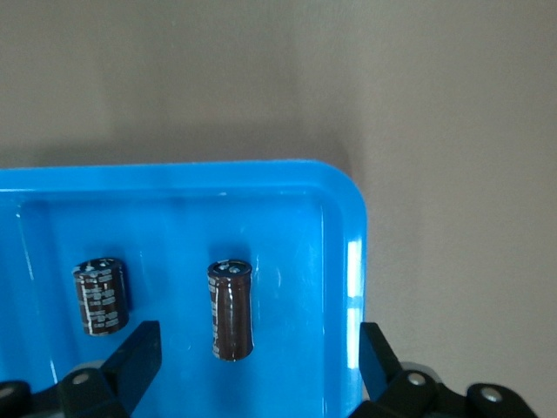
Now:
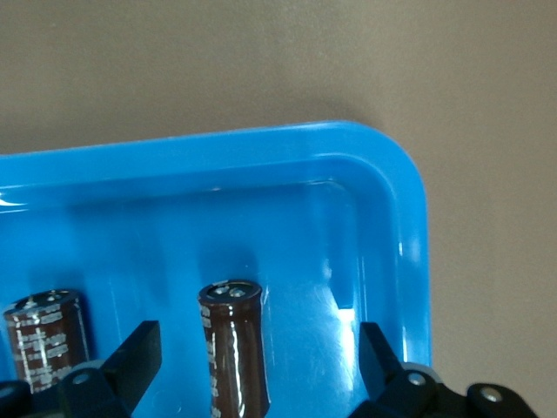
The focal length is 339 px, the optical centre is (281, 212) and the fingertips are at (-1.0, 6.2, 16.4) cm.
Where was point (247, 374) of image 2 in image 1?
[238, 325]
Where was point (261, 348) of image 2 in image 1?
[249, 309]
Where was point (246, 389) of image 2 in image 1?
[237, 335]
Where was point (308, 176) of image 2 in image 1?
[290, 193]
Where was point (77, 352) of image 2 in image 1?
[120, 303]
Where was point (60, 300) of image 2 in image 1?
[110, 266]
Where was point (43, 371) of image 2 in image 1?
[99, 313]
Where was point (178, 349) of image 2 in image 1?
[190, 306]
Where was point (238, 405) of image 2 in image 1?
[231, 345]
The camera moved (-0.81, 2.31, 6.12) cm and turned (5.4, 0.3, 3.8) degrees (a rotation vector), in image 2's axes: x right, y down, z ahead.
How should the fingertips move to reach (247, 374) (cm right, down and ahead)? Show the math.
Match in image 1: (238, 325)
Lens distortion: small
With the camera's turn undone = (238, 325) rotated by (-5.4, -0.3, -3.8) degrees = (244, 365)
Parallax in y = 365 − 374 = -9 px, too small to triangulate
Depth ≈ 14.5 cm
Right of the camera = (x − centre x) × depth / focal length = (247 − 281) × 14.5 / 339 = -1.5 cm
Down from the camera = (y − centre y) × depth / focal length = (374 − 212) × 14.5 / 339 = 6.9 cm
Offset = (right, down, depth) − fingertips = (-1.5, 6.9, 14.5) − (-1.0, 6.2, 16.4) = (-0.5, 0.7, -1.9) cm
Would closing now pinch that exact spot? yes
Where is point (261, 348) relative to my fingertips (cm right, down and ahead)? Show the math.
Match in image 1: (249, 309)
Lens distortion: small
With the camera's turn undone = (249, 309) rotated by (-5.4, -0.3, -3.8) degrees = (254, 347)
Parallax in x = 254 − 261 = -7 px, too small to triangulate
Depth ≈ 15.1 cm
Right of the camera = (x − centre x) × depth / focal length = (261 − 281) × 15.1 / 339 = -0.9 cm
Down from the camera = (y − centre y) × depth / focal length = (348 − 212) × 15.1 / 339 = 6.1 cm
Offset = (right, down, depth) − fingertips = (-0.9, 6.1, 15.1) − (-1.0, 6.2, 16.4) = (0.1, -0.1, -1.3) cm
Would closing now pinch that exact spot? yes
